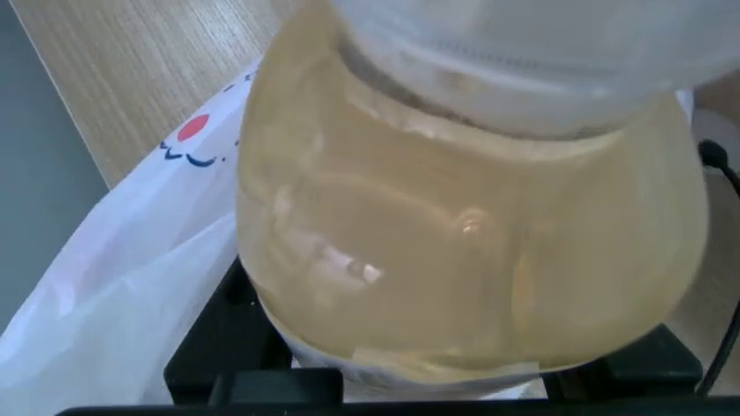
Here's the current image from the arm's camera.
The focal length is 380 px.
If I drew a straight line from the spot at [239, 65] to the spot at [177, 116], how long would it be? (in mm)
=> Around 67 mm
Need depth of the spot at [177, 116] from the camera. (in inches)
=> Around 12 in
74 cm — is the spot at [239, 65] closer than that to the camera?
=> Yes
